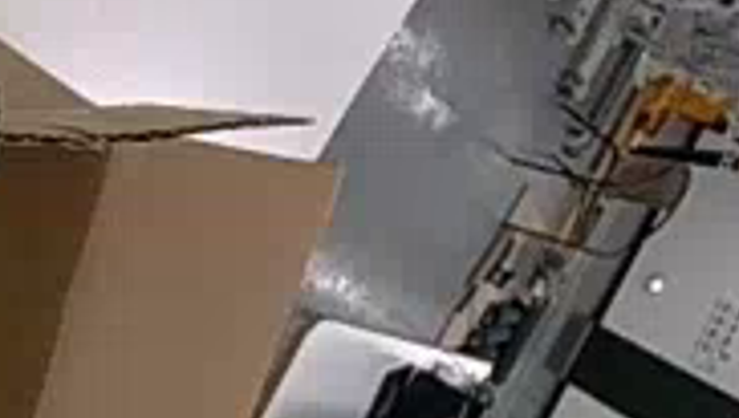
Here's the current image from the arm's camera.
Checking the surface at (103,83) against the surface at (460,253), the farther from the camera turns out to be the surface at (460,253).
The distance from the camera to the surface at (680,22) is 490 cm.
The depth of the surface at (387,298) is 366 cm.
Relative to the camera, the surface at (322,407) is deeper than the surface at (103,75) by 84 cm.
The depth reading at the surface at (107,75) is 42 cm.
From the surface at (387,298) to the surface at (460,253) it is 70 cm.
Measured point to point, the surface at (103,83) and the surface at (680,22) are 496 cm apart.
